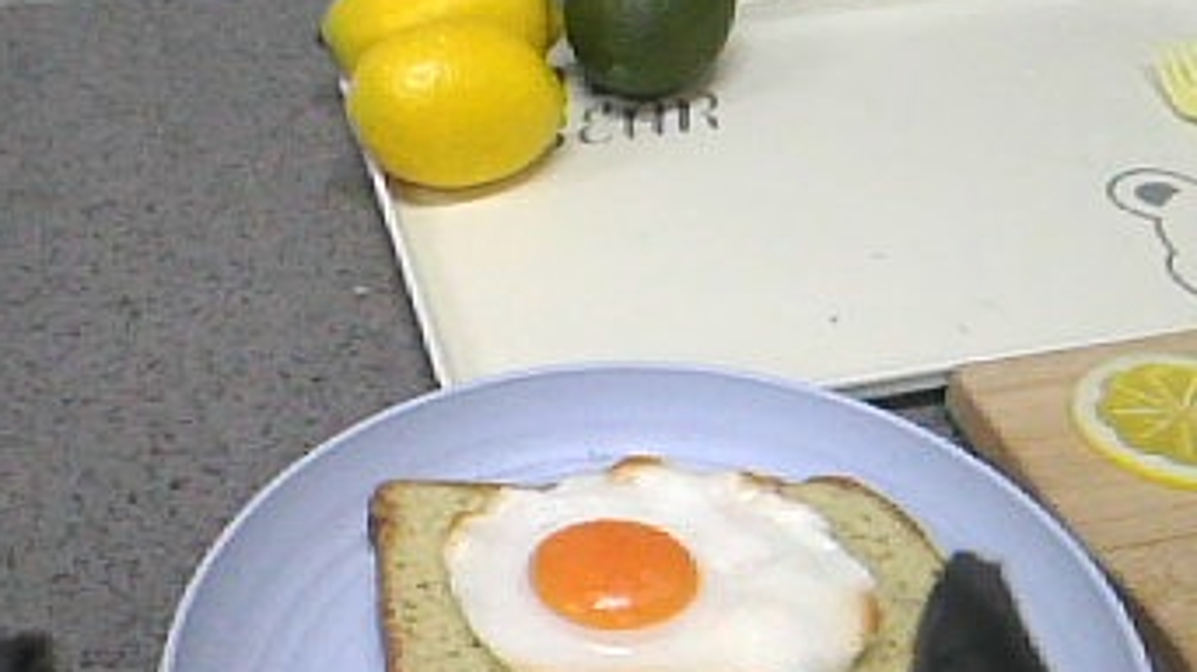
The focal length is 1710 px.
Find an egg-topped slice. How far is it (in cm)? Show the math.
Location: (649, 586)
Edges: (447, 560), (877, 618)
Apparent span = √((877 - 447)² + (618 - 560)²) = 434 px
True span ≈ 10.3 cm
Depth = focal length × true span / apparent span = 1710 × 10.3 / 434 = 40.6 cm
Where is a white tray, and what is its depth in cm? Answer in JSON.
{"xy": [922, 180], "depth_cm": 62.2}
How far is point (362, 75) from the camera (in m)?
0.597
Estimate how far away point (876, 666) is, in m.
0.396
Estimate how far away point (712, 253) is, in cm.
58.3
